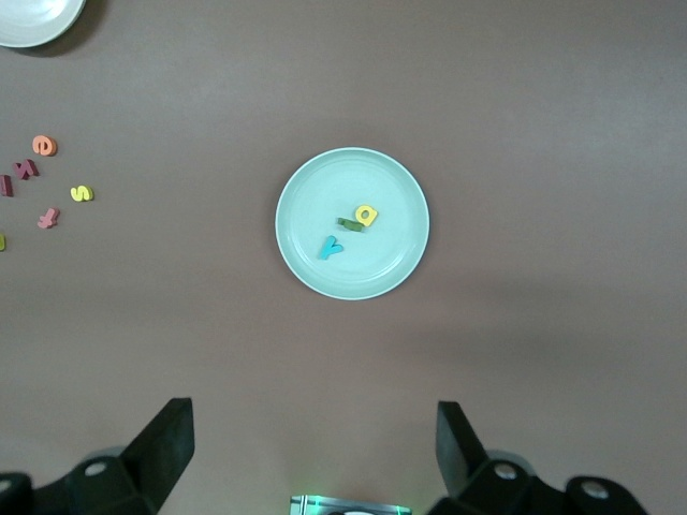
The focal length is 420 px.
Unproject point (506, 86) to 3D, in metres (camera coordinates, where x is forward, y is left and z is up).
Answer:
(0.515, -0.200, 0.216)

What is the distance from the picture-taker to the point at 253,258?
22.69 inches

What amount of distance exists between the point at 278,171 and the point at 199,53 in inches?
6.85

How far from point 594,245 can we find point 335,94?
15.65 inches

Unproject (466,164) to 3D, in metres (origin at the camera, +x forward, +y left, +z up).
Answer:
(0.538, -0.156, 0.123)

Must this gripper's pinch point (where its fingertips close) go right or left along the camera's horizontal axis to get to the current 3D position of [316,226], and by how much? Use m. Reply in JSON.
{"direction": "left", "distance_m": 0.029}

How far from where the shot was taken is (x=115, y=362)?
2.033 feet

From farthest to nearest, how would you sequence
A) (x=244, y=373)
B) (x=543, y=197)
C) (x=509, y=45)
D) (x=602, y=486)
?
(x=244, y=373)
(x=543, y=197)
(x=509, y=45)
(x=602, y=486)

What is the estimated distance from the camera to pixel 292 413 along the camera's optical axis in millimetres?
630

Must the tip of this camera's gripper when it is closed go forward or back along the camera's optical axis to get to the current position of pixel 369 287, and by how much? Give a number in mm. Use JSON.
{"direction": "forward", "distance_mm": 404}

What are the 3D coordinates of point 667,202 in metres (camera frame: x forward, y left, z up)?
(0.541, -0.422, 0.075)

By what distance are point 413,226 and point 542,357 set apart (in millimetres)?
272

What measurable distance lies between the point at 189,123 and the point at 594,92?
51.4cm

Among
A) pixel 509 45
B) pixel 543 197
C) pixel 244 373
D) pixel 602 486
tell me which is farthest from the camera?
pixel 244 373

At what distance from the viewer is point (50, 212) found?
562 mm

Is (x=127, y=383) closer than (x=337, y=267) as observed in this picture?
No

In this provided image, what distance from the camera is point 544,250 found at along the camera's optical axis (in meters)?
0.560

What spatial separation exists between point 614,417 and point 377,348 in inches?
14.64

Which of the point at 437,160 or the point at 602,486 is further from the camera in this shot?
the point at 437,160

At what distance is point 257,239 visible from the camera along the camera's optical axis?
0.570 metres

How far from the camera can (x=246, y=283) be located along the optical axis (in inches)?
23.03

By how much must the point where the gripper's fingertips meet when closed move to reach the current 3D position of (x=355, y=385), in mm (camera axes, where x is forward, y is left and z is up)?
(452, -25, -128)

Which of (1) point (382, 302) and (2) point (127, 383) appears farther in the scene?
(2) point (127, 383)

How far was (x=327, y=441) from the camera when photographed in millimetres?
639

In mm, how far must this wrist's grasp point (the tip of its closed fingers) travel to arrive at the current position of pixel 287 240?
403

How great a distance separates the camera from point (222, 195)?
0.557 metres

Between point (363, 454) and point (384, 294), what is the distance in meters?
0.263
